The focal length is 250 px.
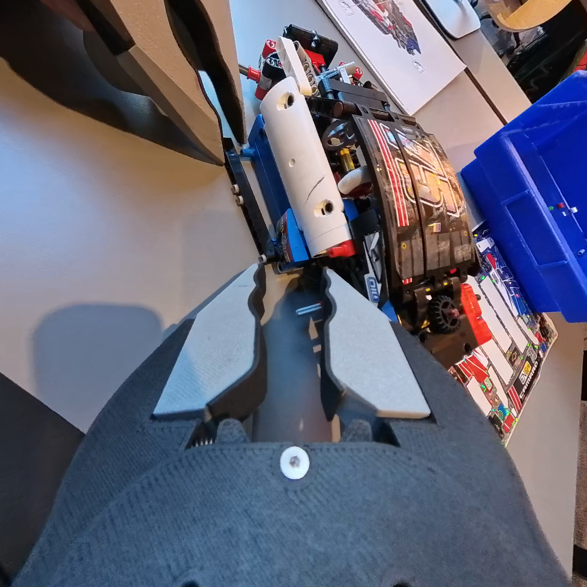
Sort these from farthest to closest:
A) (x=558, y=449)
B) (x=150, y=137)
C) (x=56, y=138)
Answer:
(x=558, y=449)
(x=150, y=137)
(x=56, y=138)

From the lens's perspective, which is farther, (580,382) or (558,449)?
(580,382)

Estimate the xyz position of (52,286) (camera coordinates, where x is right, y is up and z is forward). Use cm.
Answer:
(-10.8, 0.3, 11.0)

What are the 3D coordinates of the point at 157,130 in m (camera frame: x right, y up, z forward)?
(-0.081, 0.097, 0.147)

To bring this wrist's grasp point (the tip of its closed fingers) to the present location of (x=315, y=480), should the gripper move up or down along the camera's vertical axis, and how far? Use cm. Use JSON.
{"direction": "down", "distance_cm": 5.0}

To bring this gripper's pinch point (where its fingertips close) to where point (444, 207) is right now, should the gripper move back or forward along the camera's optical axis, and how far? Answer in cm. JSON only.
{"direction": "back", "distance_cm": 1.8}

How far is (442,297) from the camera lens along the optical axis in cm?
13.3

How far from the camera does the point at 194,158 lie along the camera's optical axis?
15.3cm

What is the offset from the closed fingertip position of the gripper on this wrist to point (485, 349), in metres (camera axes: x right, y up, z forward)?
(0.178, -0.066, 0.074)

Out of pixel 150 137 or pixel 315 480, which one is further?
pixel 150 137

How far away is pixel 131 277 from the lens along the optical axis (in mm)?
123

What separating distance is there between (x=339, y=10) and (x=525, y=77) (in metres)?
1.750

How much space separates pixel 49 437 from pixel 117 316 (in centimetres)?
5.1

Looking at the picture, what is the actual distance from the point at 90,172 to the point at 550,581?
201 mm

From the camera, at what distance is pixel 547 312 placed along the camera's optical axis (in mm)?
295

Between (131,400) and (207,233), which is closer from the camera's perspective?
(131,400)

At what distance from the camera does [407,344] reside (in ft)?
0.276

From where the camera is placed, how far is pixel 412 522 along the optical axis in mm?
42

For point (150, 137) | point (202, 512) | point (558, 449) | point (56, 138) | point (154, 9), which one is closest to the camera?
point (202, 512)

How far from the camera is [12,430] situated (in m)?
0.094

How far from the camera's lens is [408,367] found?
7.6 cm

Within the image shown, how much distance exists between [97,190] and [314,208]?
0.368 feet

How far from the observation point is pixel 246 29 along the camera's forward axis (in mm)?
198

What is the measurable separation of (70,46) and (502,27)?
1.597 feet

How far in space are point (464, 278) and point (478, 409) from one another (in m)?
0.107

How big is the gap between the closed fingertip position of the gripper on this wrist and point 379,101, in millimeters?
124

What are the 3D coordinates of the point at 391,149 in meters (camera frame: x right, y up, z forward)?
(0.048, 0.070, 0.120)
